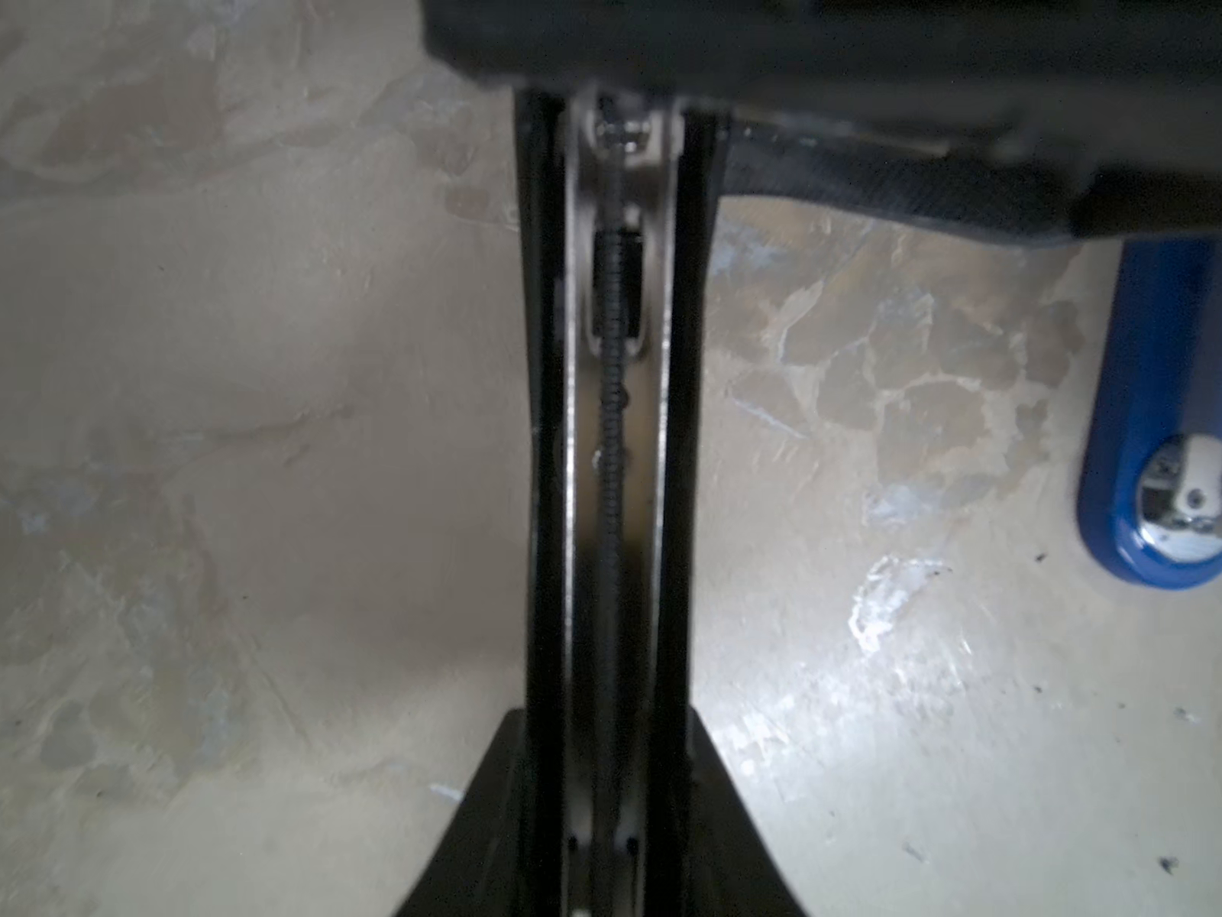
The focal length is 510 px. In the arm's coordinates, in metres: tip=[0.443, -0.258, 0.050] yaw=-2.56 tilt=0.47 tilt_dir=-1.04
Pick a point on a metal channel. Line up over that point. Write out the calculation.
Metal channel: pixel (599, 778)
Spot straight below the gripper: (590, 667)
Offset right in the image ≈ -0.001 m
Offset up in the image ≈ 0.009 m (measured parallel to the ground, though from here the point appears below the landing spot)
Image right, in the arm's axes = (cos(yaw), sin(yaw)) = (cos(-2.56), sin(-2.56)) = (-0.836, -0.549)
Image up, in the arm's axes = (-sin(yaw), cos(yaw)) = (0.549, -0.836)
Move = offset right × image right + offset up × image up = -0.001 × (-0.836, -0.549) + 0.009 × (0.549, -0.836) = (0.006, -0.007) m
Goal = tip + move = (0.443, -0.258) + (0.006, -0.007) = (0.449, -0.265) m
Distance to move = √(0.006² + (-0.007)²) = 0.009 m
Lined up before moving (within 0.02 m)? 0.009 < 0.02, so yes
